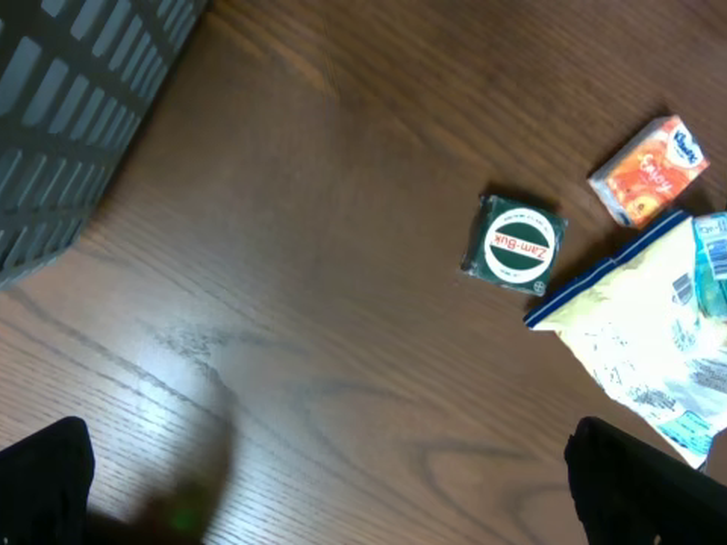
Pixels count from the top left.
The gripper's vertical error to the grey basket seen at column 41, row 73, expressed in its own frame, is 2.4 inches up.
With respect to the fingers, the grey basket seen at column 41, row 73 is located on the left.
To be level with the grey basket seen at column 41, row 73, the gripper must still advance 4.4 inches.
